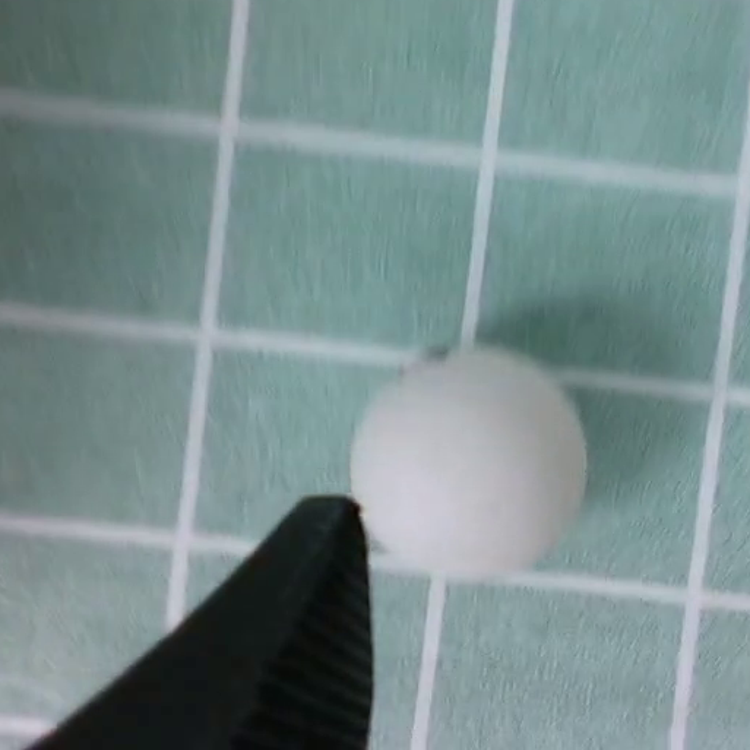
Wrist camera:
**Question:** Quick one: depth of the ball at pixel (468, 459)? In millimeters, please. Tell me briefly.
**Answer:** From the lens, the ball at pixel (468, 459) is about 218 mm away.

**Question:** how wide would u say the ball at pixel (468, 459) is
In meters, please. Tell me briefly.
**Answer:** A gripper closing on the ball at pixel (468, 459) needs an opening of about 0.041 m.

